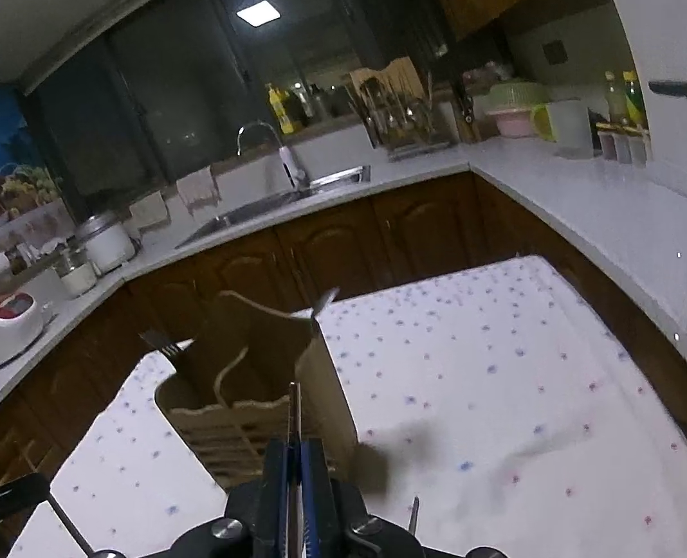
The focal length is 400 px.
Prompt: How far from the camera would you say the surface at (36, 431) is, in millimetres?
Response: 879 mm

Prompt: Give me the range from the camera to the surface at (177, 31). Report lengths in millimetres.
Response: 1727 mm

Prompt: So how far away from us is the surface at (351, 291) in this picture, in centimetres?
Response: 145.6 cm

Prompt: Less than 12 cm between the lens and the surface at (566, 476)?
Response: no

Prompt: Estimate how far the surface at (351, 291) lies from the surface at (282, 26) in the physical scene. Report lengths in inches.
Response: 55.3 in

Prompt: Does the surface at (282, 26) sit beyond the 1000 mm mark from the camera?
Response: yes

